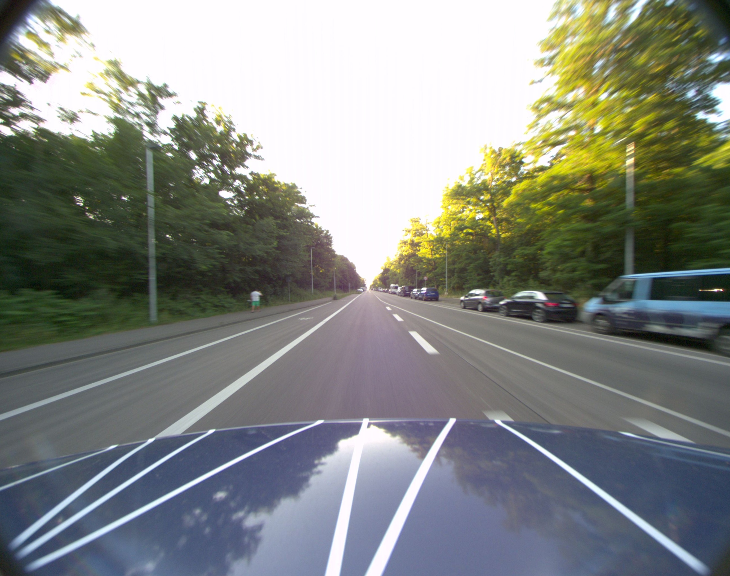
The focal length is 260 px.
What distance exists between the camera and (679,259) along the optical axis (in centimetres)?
1449

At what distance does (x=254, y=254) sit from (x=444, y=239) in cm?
3121

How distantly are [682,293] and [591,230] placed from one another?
8.61 m

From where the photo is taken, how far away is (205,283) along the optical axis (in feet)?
56.5

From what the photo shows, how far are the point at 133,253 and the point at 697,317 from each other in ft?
67.3

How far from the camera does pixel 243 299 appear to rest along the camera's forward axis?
71.2 feet

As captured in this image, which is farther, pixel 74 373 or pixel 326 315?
pixel 326 315

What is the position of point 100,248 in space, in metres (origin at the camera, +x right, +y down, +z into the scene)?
(-12.80, -2.05, 12.34)

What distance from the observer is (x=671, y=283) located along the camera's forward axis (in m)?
6.61

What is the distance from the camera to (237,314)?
1789 cm

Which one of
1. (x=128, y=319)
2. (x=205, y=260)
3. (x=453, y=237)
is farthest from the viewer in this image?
(x=453, y=237)

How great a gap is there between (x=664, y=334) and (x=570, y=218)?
11616mm

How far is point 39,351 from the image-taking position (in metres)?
7.84

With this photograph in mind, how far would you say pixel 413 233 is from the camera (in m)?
67.1

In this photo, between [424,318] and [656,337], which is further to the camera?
[424,318]

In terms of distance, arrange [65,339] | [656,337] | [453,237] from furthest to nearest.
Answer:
[453,237]
[65,339]
[656,337]

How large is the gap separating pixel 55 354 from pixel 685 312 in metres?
16.9

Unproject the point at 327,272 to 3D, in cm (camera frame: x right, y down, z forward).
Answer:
(-950, -432, 6184)

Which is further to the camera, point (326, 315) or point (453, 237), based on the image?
point (453, 237)

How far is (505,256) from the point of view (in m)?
26.2

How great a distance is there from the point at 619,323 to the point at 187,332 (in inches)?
610

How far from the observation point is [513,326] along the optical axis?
11.1 m

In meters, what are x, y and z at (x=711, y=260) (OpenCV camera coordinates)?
(16.06, -1.41, 11.92)
